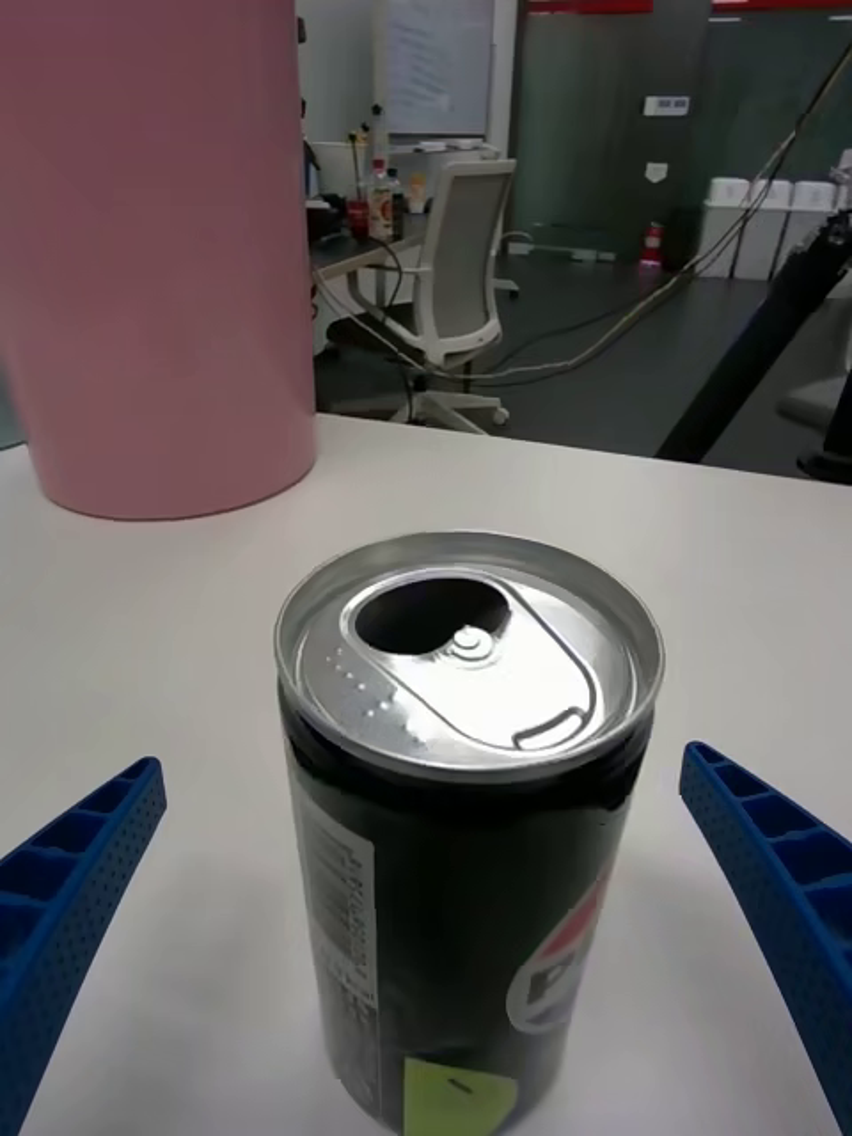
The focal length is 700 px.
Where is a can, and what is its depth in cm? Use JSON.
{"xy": [465, 764], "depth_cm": 7.6}
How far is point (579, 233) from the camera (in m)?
6.41
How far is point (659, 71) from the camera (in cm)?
556.9
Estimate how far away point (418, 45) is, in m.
3.14
